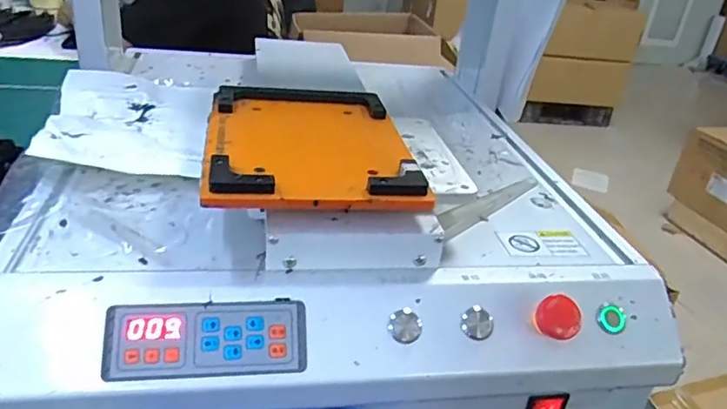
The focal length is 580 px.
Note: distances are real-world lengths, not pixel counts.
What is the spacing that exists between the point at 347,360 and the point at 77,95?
39.4 cm

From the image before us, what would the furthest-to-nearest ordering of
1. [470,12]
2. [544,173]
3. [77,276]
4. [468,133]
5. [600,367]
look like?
[470,12] → [468,133] → [544,173] → [600,367] → [77,276]

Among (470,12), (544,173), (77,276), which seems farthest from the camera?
(470,12)

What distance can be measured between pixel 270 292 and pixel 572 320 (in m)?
0.198

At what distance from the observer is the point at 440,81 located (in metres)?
0.844

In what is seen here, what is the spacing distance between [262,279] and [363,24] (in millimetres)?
2129

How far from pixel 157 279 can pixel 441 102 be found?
48.7 cm

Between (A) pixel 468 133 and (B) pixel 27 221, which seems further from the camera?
(A) pixel 468 133

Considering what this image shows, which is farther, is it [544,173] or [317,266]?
[544,173]

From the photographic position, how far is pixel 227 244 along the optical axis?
1.324 feet

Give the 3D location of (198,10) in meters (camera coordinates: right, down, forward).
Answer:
(-0.397, -0.466, 1.397)

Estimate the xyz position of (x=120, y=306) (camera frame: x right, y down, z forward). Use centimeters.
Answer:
(-14.4, 6.0, 34.3)

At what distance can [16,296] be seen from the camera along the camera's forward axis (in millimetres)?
339

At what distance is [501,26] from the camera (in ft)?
2.456

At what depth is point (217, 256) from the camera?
1.280 ft

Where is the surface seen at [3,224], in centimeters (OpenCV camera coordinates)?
(-24.7, 1.3, 39.8)

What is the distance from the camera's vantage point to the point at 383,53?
6.619 ft

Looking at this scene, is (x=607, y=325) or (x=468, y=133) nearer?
(x=607, y=325)

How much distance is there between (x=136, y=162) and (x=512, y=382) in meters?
0.330

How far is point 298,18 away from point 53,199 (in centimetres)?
202.6

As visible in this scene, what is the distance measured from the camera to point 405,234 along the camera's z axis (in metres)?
0.391

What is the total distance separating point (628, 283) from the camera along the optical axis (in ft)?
1.377

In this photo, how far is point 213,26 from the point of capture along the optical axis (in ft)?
4.684
